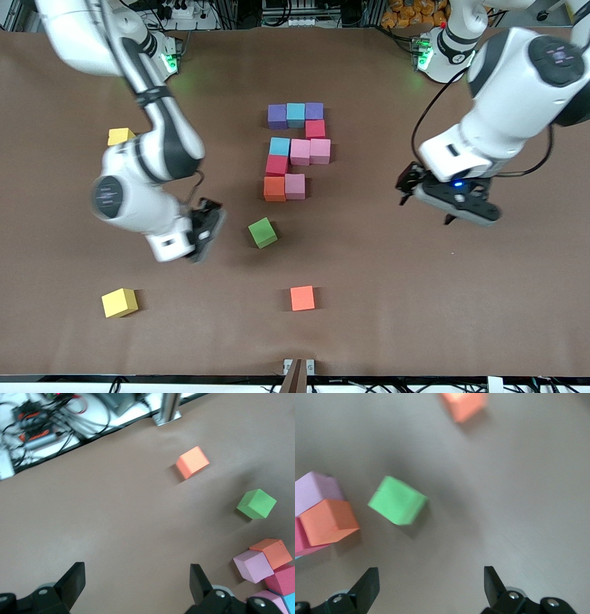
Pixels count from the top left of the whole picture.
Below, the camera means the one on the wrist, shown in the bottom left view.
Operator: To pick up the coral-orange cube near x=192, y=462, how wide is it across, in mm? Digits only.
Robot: 62
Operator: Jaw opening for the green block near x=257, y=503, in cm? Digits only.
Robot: 8.4
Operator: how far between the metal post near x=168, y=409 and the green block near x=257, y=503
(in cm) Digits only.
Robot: 36.5
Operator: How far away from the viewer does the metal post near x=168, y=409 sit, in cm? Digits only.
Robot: 50.8
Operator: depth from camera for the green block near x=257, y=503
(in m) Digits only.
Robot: 0.488
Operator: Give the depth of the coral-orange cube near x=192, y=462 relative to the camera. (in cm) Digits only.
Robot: 49.4
